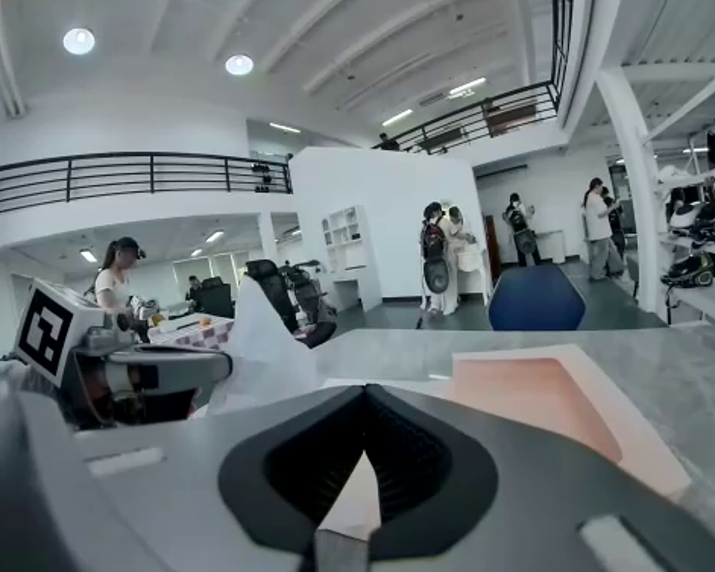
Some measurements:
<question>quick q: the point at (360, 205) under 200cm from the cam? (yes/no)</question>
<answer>no</answer>
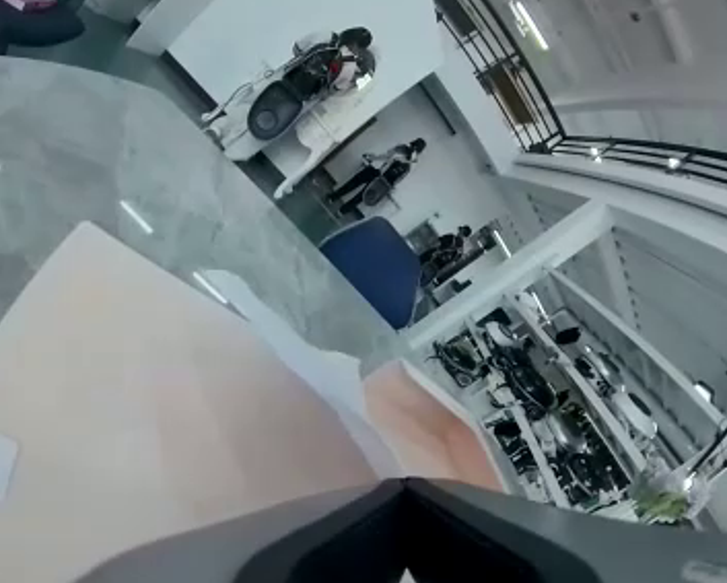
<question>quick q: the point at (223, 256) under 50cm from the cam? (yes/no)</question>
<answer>yes</answer>
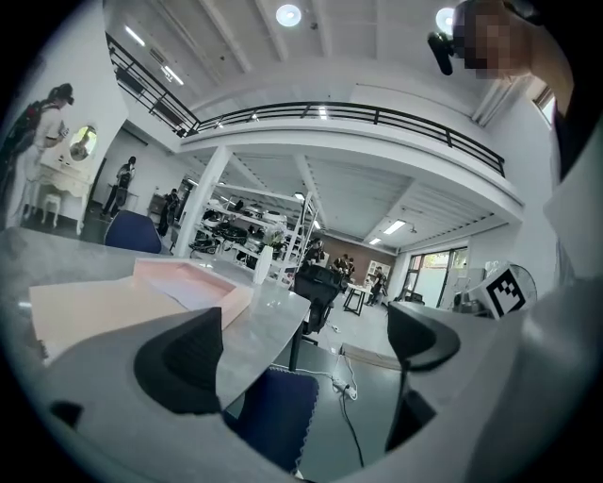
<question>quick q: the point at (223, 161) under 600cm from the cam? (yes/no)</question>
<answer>yes</answer>
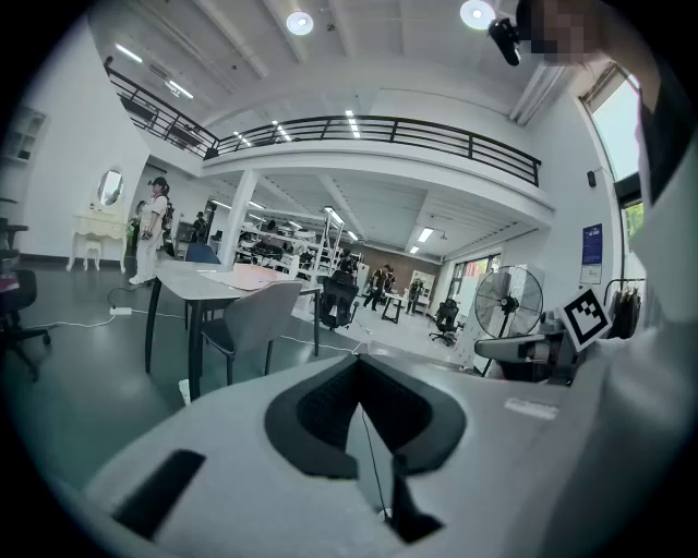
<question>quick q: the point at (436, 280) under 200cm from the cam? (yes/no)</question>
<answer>no</answer>
